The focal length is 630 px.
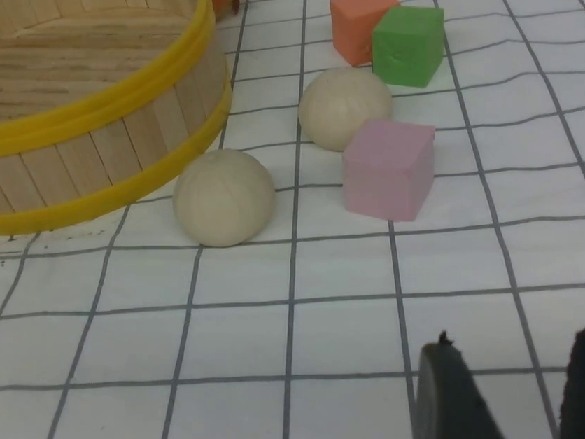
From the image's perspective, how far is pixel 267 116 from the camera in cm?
41.0

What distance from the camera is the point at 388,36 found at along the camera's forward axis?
1.286 feet

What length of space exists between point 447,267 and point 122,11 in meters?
0.312

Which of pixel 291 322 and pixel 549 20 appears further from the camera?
pixel 549 20

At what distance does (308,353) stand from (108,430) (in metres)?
0.090

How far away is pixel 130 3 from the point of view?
1.528 ft

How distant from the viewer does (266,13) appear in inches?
20.17

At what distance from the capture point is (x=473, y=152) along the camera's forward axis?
1.167 ft

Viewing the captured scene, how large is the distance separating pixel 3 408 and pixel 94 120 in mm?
144

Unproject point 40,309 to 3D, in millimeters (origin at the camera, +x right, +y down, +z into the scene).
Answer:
(-128, 46, 317)

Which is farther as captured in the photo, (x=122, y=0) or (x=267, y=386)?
(x=122, y=0)

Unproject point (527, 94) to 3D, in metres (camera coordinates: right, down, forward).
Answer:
(0.139, -0.074, 0.386)

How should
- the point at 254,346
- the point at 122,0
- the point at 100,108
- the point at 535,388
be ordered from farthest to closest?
the point at 122,0, the point at 100,108, the point at 254,346, the point at 535,388

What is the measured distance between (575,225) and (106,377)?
0.228 meters

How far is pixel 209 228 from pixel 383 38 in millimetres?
169

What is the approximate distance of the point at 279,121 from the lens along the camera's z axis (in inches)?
15.93

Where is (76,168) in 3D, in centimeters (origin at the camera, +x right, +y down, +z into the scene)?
(-11.5, -2.7, 33.5)

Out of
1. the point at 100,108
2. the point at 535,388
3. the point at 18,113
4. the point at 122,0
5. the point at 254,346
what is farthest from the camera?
the point at 122,0

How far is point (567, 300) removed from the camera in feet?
0.908

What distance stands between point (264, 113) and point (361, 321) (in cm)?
18.0

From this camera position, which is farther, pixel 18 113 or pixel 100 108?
pixel 18 113

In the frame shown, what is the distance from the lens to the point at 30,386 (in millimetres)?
283

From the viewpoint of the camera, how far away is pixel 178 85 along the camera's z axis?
351 millimetres
